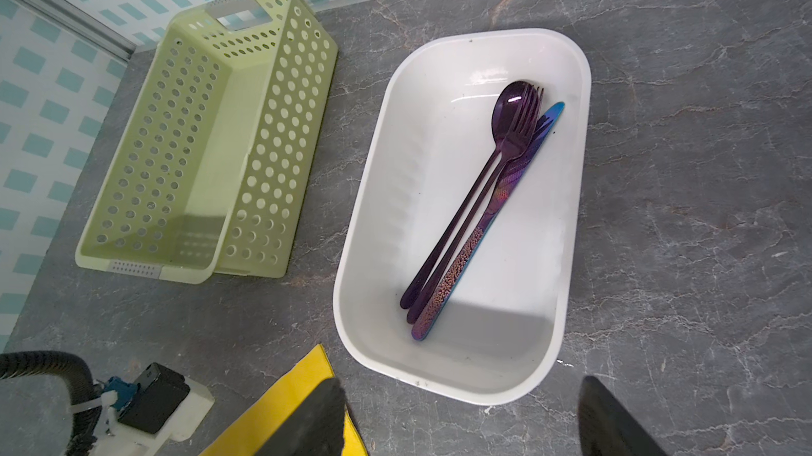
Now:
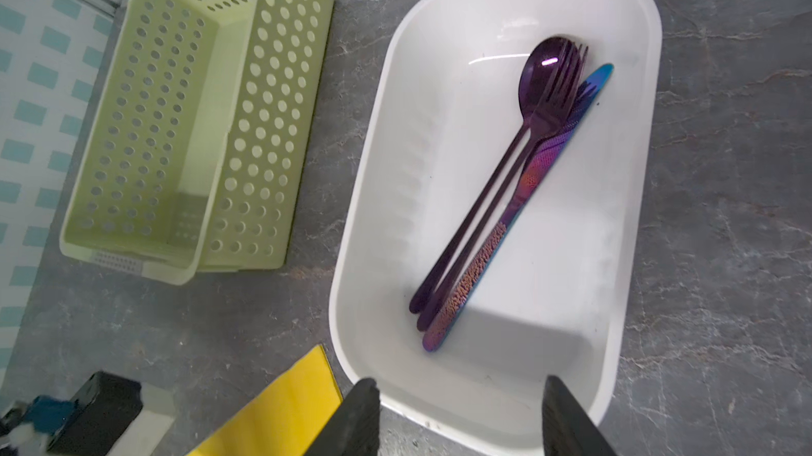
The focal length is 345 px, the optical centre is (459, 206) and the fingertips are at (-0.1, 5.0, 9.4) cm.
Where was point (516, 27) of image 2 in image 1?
[489, 74]
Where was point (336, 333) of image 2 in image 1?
[341, 324]
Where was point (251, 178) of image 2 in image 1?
[263, 194]
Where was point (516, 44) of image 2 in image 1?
[489, 87]
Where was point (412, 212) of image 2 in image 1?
[403, 222]
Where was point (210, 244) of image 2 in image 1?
[226, 248]
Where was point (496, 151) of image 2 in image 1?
[474, 170]
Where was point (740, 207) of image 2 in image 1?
[662, 208]
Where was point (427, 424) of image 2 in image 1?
[416, 383]
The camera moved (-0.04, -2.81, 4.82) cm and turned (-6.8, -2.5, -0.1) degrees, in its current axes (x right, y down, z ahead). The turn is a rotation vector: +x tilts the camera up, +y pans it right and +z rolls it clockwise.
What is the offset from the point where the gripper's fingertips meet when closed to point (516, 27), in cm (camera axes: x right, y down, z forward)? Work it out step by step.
Same point in image 1: (489, 74)
Lens distortion: small
Corrected for the turn = (489, 74) rotated by (6.8, 2.5, 0.1) degrees = (507, 24)
Parallax in x = 507 - 516 = -9 px, too small to triangulate
Depth by eye ~ 24.2 cm
Right of the camera ~ 4.0 cm
Down from the camera ~ -11.7 cm
From the fingertips = (right, down, depth) - fingertips = (4.0, -11.7, 24.2) - (-0.1, 5.0, 9.4) = (4.1, -16.7, 14.8) cm
Between the fingers? no
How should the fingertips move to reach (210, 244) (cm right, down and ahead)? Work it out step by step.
Same point in image 1: (226, 248)
Lens distortion: small
Corrected for the turn = (226, 248) rotated by (6.8, 2.5, 0.1) degrees = (249, 206)
Parallax in x = 249 - 210 = 39 px
Pixels from centre = 249 - 459 = -210 px
Depth = (focal length * move right - pixels from centre * move ahead) / parallax = (345 * (-0.04) - (-210) * 4.82) / 39 = (-13.8 - (-1012.2)) / 39 = 998.4 / 39 = 25.6 cm
Right of the camera = (x - centre x) * depth / focal length = (210 - 459) * 25.6 / 345 = -18.5 cm
Down from the camera = (y - centre y) * depth / focal length = (244 - 206) * 25.6 / 345 = 2.8 cm
From the fingertips = (right, down, depth) - fingertips = (-18.5, 2.8, 25.6) - (-0.1, 5.0, 9.4) = (-18.4, -2.2, 16.2) cm
Between the fingers? no
